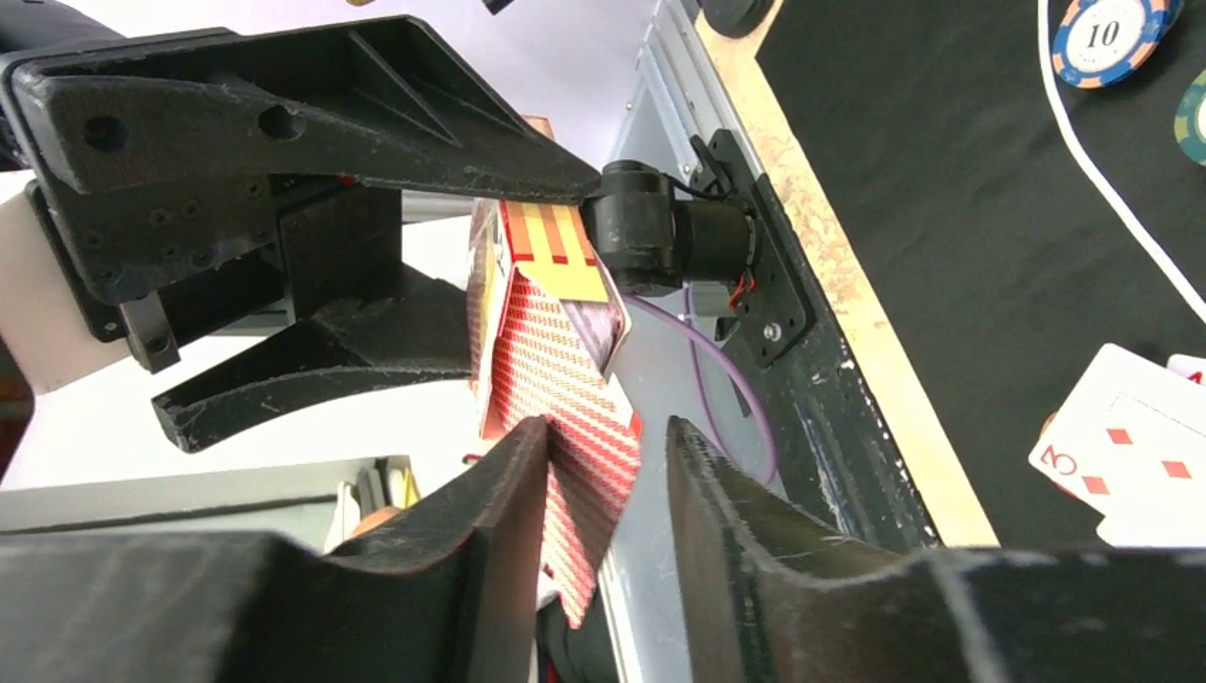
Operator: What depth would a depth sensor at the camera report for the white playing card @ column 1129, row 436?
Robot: The white playing card @ column 1129, row 436 sits about 9.6 in away.
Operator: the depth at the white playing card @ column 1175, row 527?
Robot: The white playing card @ column 1175, row 527 sits about 9.3 in away.
